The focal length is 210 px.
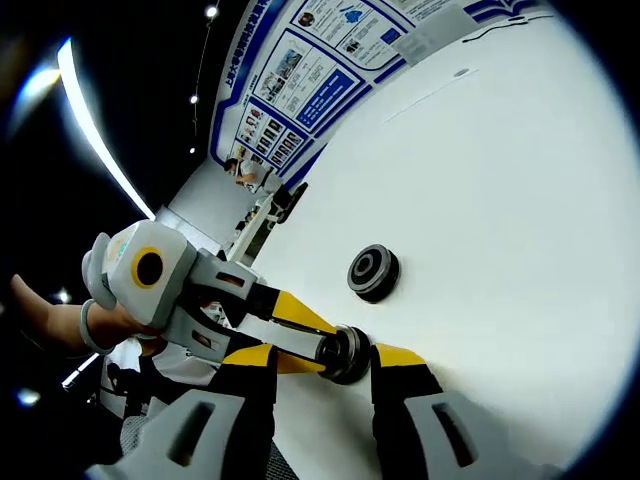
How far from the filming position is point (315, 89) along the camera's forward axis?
193.8 cm

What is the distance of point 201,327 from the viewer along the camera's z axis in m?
0.131

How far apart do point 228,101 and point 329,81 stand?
1.664 meters

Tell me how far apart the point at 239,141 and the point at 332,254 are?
3.768 metres

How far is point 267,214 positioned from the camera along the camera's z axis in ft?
6.996

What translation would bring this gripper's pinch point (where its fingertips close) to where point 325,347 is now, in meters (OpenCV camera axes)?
(-0.003, 0.009, 0.013)

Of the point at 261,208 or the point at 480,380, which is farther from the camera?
the point at 261,208

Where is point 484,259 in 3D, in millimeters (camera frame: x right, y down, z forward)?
(95, 7, 98)

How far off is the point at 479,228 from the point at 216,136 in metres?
4.299

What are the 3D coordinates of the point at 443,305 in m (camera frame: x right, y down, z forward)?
(0.071, 0.034, 0.108)

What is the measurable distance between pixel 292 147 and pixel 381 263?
3236mm

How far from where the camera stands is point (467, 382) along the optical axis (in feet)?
0.225

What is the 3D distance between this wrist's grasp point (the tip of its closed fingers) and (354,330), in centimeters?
2.0

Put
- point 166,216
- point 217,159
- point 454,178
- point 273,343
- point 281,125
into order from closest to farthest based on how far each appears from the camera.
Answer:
point 454,178
point 273,343
point 281,125
point 166,216
point 217,159

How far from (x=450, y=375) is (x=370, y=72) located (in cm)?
237.9

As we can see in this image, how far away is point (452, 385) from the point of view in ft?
0.243

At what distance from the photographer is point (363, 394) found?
4.42 inches

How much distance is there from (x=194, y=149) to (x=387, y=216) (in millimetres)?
4591

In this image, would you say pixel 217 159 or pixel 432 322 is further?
pixel 217 159

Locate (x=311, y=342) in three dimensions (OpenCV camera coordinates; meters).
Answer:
(-0.012, 0.092, 0.190)

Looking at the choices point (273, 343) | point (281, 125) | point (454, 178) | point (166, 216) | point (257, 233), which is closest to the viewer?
point (454, 178)

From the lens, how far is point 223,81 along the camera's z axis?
205.2 cm

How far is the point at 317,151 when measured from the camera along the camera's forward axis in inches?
112.40

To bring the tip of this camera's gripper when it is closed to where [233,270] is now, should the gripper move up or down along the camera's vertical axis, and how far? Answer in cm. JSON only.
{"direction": "up", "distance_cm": 4.4}

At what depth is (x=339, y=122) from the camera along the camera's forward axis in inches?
89.88

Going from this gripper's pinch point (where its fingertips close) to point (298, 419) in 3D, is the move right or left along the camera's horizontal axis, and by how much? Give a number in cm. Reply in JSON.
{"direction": "left", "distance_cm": 2.6}

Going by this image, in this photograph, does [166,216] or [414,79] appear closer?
[414,79]
